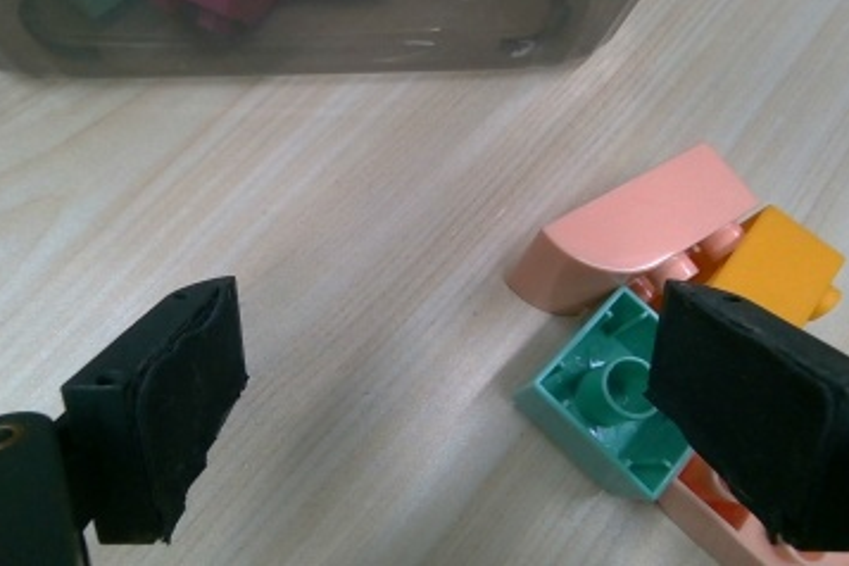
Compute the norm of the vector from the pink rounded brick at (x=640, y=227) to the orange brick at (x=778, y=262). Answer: 3.0 centimetres
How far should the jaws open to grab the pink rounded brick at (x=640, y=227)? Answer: 2.4 centimetres
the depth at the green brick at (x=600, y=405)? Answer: 11.0 centimetres
